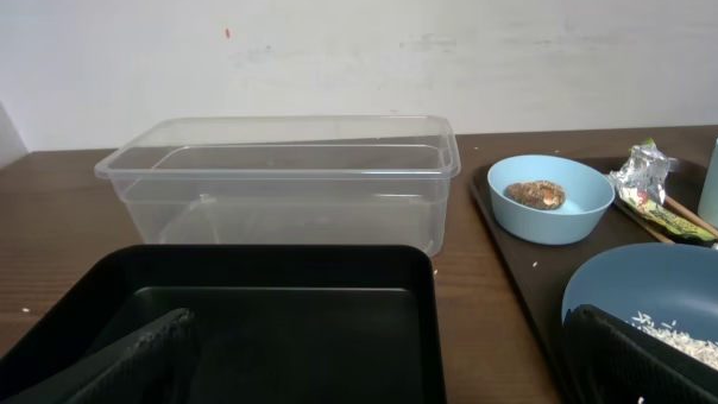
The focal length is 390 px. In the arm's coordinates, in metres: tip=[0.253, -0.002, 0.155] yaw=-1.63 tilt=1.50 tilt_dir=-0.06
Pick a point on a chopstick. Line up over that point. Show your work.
Chopstick: pixel (687, 214)
Going straight down, the gripper lands: below the picture
Gap right in the picture: about 0.319 m
Gap up in the picture: about 0.268 m
Picture right, in the arm's axes = (cos(yaw), sin(yaw)) = (cos(-1.63), sin(-1.63)) = (-0.059, -0.998)
Picture up, in the arm's axes = (-sin(yaw), cos(yaw)) = (0.998, -0.059)
Move = gap right * picture right + gap up * picture up = 0.319 * (-0.059, -0.998) + 0.268 * (0.998, -0.059) = (0.249, -0.334) m
New position = tip + move = (0.253, -0.002) + (0.249, -0.334) = (0.502, -0.336) m
Distance to move = sqrt(0.249^2 + (-0.334)^2) = 0.417 m
Lined up to begin with (within 0.02 m)? 0.417 >= 0.02, so no
